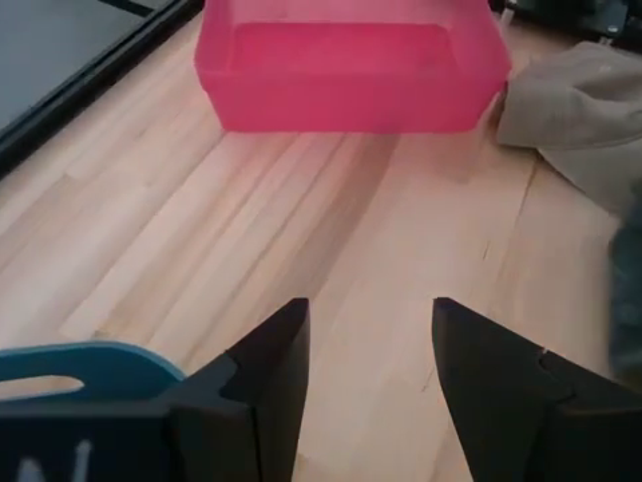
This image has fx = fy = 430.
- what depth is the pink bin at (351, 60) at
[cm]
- 46.0 centimetres
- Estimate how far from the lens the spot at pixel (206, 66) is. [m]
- 0.357 metres
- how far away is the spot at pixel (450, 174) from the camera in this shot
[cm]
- 37.2 centimetres
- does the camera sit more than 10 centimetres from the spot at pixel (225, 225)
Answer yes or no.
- yes
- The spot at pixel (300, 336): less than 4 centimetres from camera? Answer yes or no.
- no
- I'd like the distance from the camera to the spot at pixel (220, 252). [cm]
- 32.9 centimetres
